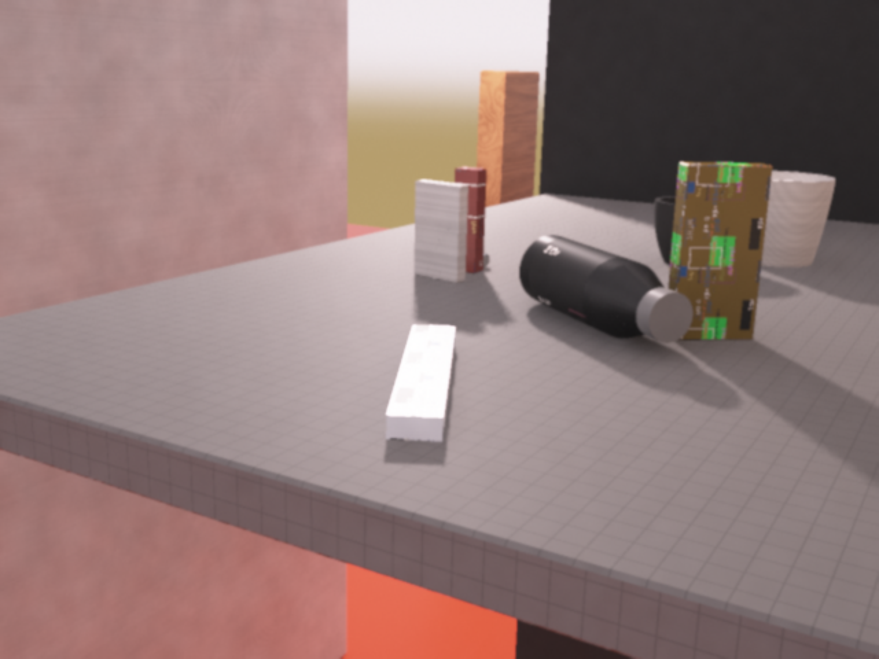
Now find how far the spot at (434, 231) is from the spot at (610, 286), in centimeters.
20.7 cm
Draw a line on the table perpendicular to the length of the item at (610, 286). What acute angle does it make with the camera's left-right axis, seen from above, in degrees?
23°
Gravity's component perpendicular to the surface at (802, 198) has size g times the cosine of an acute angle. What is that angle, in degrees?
85°
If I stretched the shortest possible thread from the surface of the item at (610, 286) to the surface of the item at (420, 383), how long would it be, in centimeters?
8.5 cm
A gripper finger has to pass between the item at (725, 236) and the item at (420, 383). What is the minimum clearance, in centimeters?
13.8 cm
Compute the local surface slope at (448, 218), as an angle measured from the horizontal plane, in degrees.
90°
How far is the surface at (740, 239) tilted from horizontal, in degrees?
90°
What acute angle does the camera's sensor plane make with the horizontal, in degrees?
75°
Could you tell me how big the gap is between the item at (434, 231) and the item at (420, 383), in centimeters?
17.3 cm
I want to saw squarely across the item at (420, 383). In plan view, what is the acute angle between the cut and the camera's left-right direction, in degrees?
2°
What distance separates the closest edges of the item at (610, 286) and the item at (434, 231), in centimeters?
7.7 cm
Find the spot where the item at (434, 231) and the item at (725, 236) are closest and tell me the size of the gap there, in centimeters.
18.7 cm
